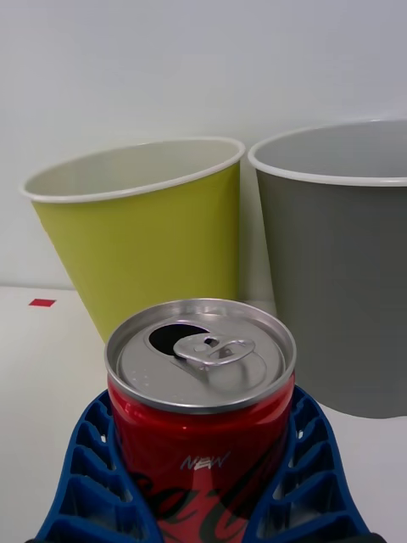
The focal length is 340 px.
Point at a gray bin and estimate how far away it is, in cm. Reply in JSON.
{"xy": [339, 280], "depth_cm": 23.0}
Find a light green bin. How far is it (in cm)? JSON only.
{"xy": [143, 237], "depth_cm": 25.3}
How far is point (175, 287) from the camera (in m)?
0.290
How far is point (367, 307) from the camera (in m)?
0.234
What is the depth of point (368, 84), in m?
0.317
